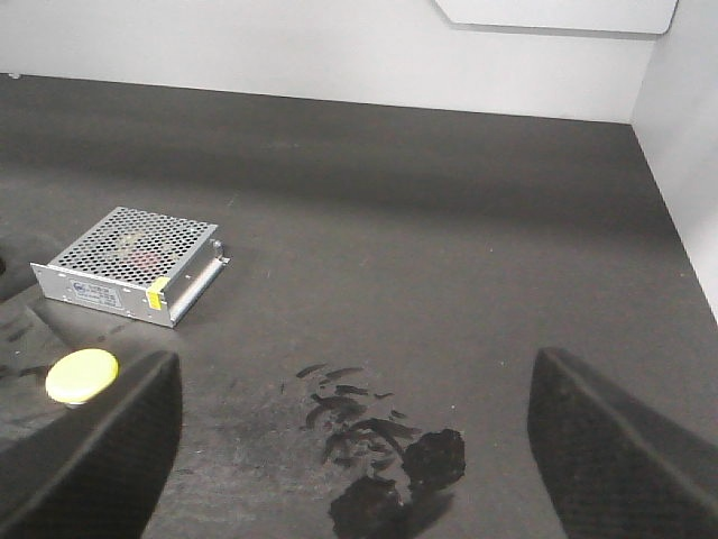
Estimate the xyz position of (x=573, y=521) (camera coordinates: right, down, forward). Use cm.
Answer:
(4.0, 4.9, 10.2)

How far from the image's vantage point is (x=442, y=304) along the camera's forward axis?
48.7cm

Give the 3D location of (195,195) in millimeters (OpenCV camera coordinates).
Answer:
(-185, -64, 634)

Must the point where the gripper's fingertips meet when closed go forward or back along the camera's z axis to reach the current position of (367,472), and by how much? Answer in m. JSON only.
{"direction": "forward", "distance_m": 0.238}

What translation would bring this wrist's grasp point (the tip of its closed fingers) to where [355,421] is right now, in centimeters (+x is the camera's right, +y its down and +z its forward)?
(-0.2, 8.9, 26.9)

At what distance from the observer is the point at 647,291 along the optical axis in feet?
1.650

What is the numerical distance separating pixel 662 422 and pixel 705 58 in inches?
24.08

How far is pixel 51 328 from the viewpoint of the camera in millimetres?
463

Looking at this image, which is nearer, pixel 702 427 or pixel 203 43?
pixel 702 427

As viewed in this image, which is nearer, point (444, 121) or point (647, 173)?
point (647, 173)

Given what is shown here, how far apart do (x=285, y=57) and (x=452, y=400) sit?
2.045 feet

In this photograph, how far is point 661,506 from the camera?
7.5cm

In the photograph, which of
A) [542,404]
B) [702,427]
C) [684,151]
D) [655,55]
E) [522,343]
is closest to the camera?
[542,404]

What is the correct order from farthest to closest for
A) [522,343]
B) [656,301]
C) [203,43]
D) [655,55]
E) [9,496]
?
[203,43]
[655,55]
[656,301]
[522,343]
[9,496]

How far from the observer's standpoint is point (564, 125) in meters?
0.796

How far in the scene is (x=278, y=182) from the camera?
661 millimetres

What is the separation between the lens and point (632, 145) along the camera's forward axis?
74.4cm

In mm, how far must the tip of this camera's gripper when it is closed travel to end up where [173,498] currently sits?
280

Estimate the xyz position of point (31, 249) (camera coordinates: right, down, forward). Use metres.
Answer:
(-0.321, -0.002, 0.551)

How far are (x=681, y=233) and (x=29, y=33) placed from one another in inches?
38.99

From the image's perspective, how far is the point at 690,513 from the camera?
0.068 meters

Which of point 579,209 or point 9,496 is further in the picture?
point 579,209

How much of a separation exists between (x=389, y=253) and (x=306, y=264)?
3.26 inches

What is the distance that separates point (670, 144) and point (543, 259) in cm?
23.8

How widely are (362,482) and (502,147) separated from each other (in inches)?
20.34

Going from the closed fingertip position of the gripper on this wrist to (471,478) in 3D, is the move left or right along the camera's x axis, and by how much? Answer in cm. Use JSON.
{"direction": "right", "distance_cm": 7.2}

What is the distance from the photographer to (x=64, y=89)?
90.1cm
